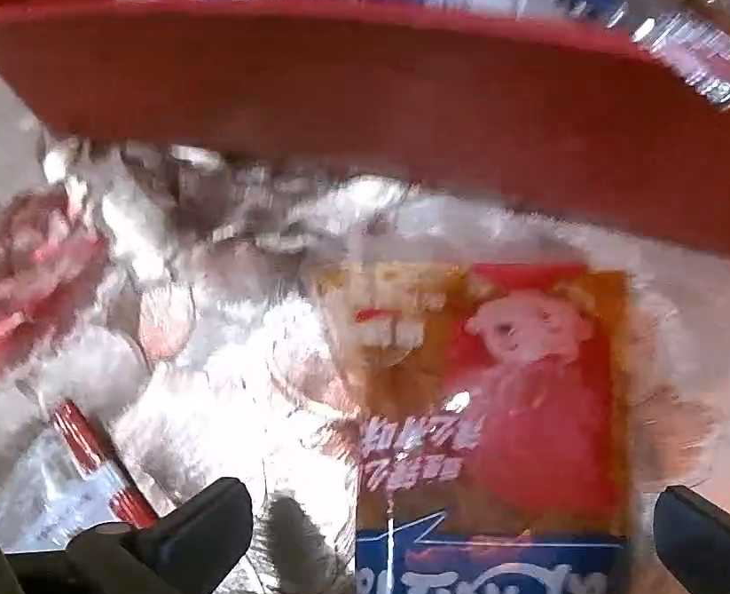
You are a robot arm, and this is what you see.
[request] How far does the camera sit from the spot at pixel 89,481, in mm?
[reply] Around 169 millimeters.
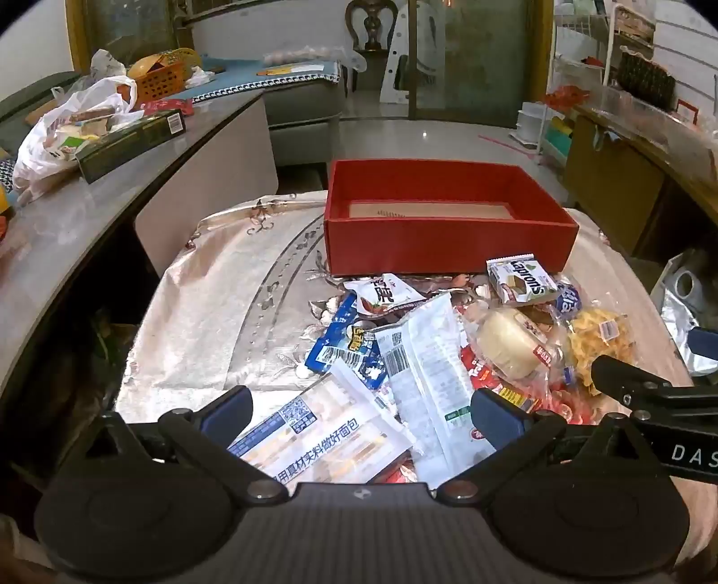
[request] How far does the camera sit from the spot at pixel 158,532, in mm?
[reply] Around 41 millimeters.
